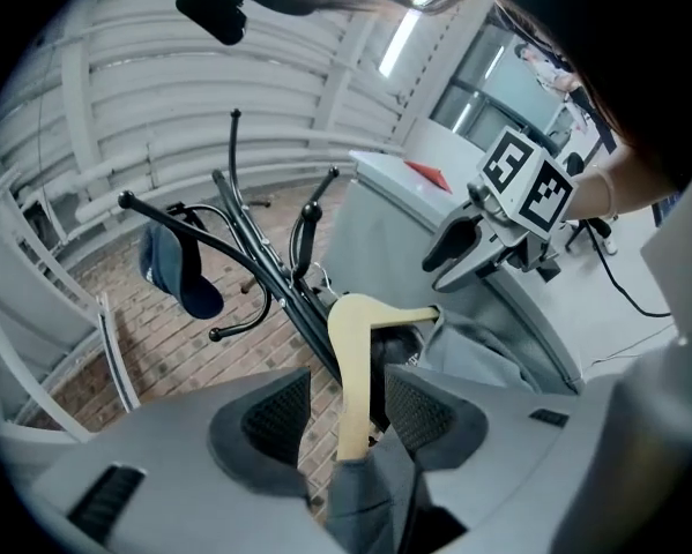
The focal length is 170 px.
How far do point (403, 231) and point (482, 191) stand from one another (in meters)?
0.23

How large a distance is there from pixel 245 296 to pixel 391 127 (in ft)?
11.09

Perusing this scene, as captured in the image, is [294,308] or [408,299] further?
[408,299]

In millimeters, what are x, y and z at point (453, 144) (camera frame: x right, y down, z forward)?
(1770, -2215, 2229)

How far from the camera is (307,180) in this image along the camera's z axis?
1.56 meters

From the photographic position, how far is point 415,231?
364 millimetres

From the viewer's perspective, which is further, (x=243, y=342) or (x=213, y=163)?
(x=213, y=163)

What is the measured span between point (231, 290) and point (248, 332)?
0.22 metres

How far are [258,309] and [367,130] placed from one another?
9.230 ft

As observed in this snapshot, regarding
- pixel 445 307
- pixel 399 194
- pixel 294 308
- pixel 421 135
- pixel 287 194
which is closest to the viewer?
pixel 294 308

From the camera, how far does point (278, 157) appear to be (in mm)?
1164

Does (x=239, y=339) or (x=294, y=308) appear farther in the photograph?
(x=239, y=339)

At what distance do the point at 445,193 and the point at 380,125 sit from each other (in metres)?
2.77

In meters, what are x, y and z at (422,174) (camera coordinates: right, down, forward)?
(0.233, -0.317, 0.470)

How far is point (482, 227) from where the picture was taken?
0.17 meters

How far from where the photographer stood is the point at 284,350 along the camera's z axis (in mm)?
631

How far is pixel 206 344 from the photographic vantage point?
0.53 m

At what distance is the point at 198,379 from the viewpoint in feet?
1.48

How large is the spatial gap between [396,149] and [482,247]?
3.00m

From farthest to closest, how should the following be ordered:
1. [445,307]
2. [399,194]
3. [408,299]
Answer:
[408,299]
[445,307]
[399,194]

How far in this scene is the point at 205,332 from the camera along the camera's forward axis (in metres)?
0.55

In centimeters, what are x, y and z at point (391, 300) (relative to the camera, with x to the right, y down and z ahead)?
(13.2, 7.0, 50.0)

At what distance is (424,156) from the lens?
2.60 m
